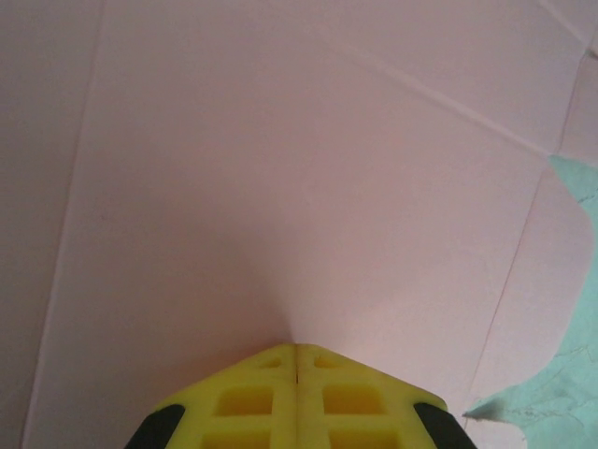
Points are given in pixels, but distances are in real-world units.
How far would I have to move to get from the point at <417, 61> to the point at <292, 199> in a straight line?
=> approximately 5.1 cm
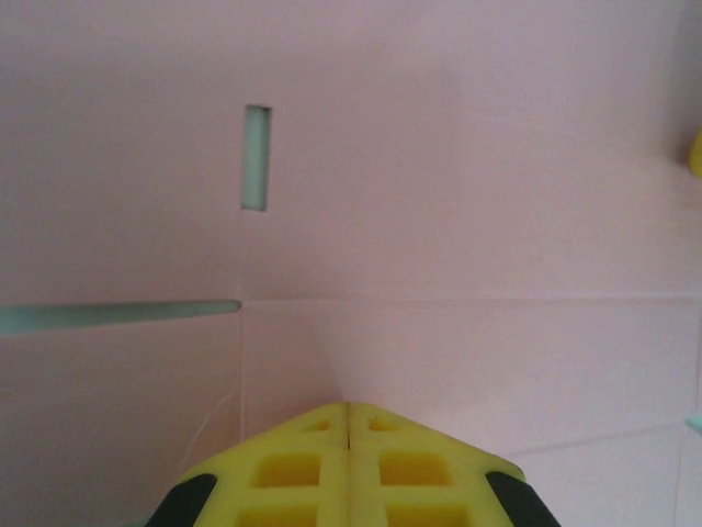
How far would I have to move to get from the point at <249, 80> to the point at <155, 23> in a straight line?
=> approximately 1.8 cm
